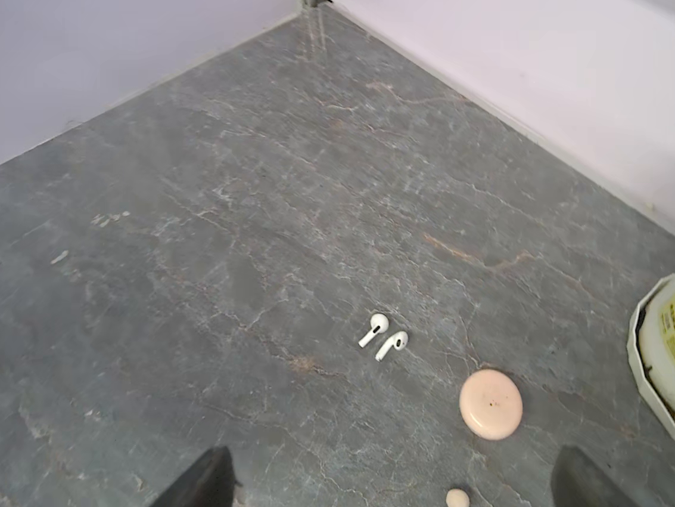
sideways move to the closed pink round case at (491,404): Right: 8.0 centimetres.
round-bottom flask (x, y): Not in frame.
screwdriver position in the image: Not in the image.
